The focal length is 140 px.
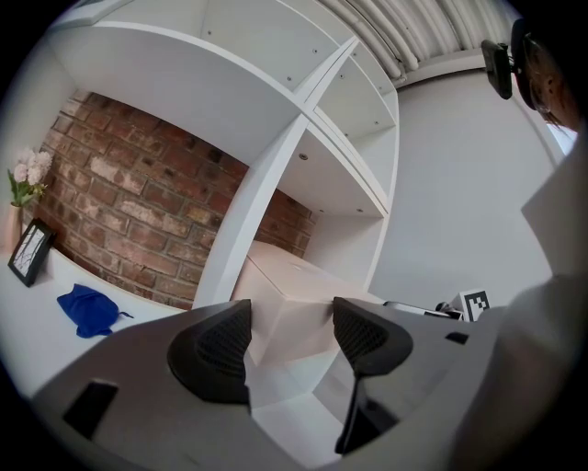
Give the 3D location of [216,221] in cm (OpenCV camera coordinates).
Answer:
(-22.8, -3.9, 37.7)

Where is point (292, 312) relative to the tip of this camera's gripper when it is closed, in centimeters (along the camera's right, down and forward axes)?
(-0.9, -0.6, -3.2)

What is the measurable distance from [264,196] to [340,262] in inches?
10.72

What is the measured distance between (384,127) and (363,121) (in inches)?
2.92

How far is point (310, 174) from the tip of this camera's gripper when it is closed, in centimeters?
21.8

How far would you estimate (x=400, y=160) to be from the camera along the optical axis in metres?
0.625

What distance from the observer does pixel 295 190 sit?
0.351 m

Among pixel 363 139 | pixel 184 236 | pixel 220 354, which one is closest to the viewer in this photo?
pixel 220 354

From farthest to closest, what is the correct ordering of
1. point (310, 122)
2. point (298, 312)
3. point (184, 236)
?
point (184, 236)
point (310, 122)
point (298, 312)

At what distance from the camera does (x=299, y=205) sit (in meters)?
0.532

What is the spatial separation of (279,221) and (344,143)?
1.147 ft

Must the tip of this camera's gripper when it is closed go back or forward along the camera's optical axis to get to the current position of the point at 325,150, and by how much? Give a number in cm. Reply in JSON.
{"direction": "forward", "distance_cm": 6.3}

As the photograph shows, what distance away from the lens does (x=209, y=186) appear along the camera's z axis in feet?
1.160

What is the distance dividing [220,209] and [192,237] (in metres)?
0.117

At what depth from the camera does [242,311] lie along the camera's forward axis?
7.7cm

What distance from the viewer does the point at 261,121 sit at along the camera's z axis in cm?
17.6

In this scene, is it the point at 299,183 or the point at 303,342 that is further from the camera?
the point at 299,183

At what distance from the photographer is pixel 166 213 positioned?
11.74 inches

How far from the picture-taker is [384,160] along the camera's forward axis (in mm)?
324

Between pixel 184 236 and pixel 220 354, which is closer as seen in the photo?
pixel 220 354

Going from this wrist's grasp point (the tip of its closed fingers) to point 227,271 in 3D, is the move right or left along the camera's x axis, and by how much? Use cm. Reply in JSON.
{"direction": "left", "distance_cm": 6.9}

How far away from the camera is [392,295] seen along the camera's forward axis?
463mm

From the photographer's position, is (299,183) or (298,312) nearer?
(298,312)

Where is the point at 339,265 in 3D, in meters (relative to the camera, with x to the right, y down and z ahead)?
(0.115, 0.078, 0.332)

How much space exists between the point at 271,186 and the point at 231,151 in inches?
10.15

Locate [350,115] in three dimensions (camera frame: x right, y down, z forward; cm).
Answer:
(19.3, -40.3, 36.4)

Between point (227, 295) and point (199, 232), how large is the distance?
1.040ft
